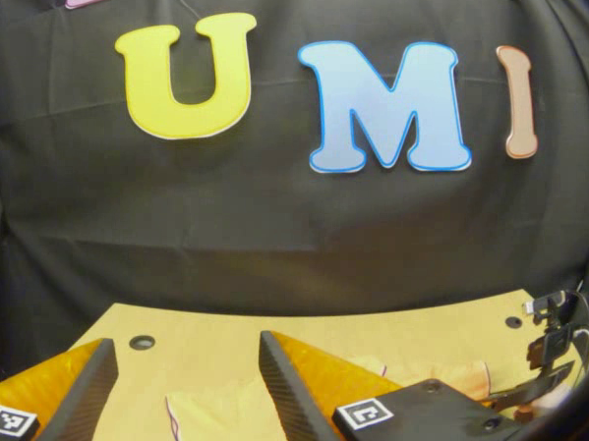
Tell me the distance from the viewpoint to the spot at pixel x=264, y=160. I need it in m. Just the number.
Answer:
0.737
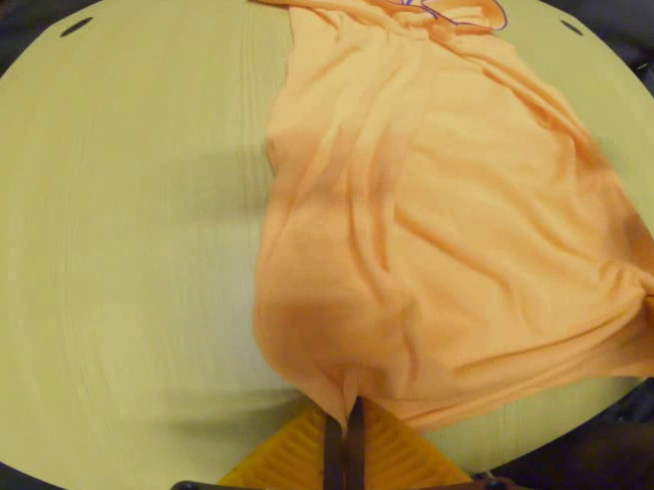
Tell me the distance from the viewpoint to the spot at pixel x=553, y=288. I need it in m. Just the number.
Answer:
0.170
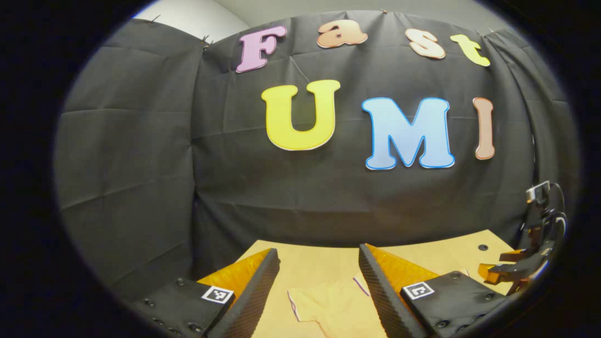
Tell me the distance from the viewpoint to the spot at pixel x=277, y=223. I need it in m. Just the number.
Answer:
0.810
